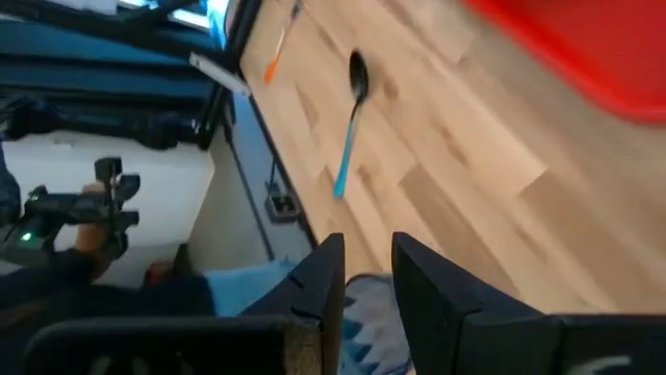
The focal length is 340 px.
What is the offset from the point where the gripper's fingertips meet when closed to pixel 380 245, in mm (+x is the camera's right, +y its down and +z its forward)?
(43, 56, 331)

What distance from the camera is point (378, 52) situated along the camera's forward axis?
0.45 metres

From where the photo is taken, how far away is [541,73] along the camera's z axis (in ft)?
0.96

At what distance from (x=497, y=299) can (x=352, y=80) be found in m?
0.43

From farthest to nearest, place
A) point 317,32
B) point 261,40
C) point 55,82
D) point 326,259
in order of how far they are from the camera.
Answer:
point 55,82, point 261,40, point 317,32, point 326,259

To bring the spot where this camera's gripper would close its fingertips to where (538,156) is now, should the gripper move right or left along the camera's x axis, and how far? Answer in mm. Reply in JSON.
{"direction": "right", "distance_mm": 164}

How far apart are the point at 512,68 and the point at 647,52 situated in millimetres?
95

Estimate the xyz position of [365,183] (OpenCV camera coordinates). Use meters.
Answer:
(0.036, -0.005, 0.462)

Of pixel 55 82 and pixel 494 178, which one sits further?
pixel 55 82

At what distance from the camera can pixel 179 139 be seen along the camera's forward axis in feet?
3.06

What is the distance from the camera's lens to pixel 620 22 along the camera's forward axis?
0.25m

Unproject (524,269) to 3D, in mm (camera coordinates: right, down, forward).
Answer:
(168, 73, 302)

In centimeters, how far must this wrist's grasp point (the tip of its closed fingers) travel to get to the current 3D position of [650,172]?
24.8

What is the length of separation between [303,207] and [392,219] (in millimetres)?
202

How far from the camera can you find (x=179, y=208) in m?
3.71

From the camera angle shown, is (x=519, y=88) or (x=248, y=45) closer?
(x=519, y=88)

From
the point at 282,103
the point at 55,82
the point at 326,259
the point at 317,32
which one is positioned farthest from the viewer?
the point at 55,82

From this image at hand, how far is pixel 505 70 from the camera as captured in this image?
0.32 m

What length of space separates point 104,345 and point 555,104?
0.34 meters

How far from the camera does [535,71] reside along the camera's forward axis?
0.970 feet

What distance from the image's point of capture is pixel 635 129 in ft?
0.80

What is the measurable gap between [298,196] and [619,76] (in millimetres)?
457

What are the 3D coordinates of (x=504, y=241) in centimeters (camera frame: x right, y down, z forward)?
(15.5, 5.0, 31.6)

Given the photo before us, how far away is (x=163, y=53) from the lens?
71.2 cm

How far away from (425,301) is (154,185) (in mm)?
3820

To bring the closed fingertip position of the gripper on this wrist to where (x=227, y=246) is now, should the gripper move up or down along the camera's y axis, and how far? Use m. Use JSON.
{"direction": "down", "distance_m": 0.536}

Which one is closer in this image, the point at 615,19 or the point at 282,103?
the point at 615,19
